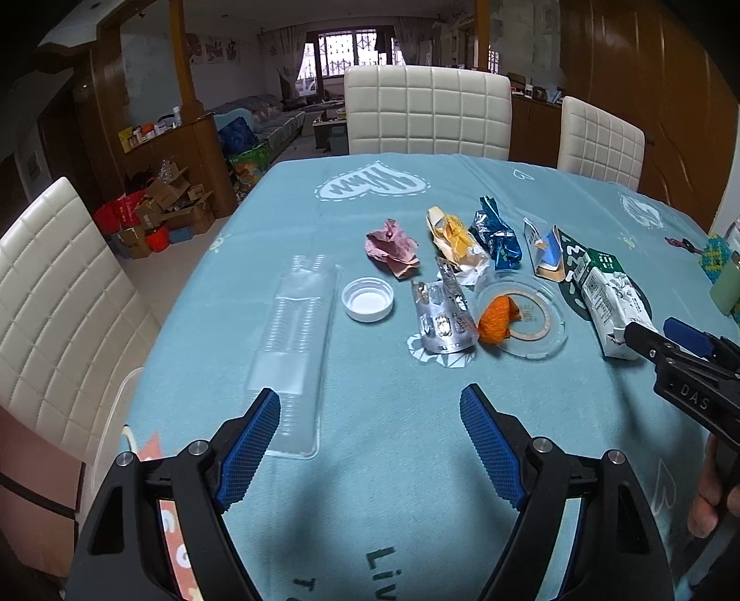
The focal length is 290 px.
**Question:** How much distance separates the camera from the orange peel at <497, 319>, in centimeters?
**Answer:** approx. 17.5 cm

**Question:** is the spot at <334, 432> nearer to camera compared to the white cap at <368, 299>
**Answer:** yes

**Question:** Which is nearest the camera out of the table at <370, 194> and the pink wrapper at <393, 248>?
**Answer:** the pink wrapper

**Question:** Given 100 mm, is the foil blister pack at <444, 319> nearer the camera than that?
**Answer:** no

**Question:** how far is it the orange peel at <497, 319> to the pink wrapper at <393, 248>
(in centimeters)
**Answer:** approx. 12.2 cm

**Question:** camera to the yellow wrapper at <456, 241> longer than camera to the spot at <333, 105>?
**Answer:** no

